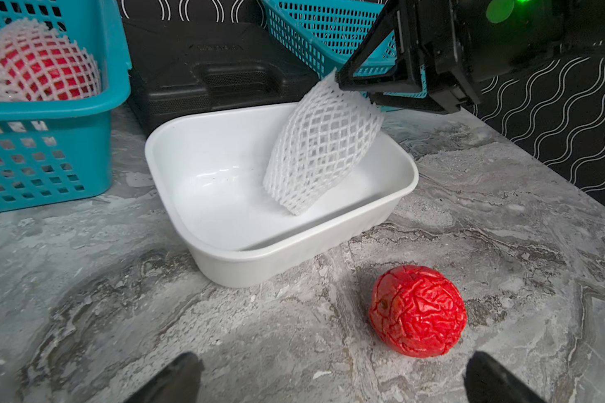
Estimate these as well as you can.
What advance is still needed to bring the fingertips level with the bare red apple, in m?
Answer:
0.082 m
Relative to my fingertips, how far to the side is the bare red apple, in m?
Answer:
Right by 0.057 m
